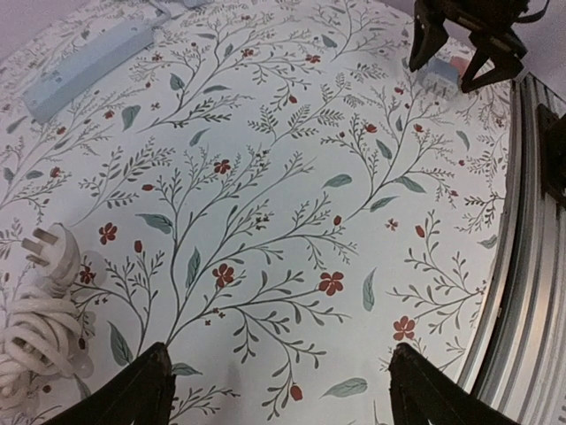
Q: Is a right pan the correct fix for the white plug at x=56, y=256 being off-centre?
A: no
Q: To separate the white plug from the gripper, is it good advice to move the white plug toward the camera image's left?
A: yes
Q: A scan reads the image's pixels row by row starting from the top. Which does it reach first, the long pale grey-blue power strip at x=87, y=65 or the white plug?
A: the long pale grey-blue power strip
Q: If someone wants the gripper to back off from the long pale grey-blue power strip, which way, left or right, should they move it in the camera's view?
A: right
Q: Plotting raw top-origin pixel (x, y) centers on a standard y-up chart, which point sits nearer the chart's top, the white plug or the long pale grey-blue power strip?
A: the white plug
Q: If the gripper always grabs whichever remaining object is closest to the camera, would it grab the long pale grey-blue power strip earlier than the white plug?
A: no
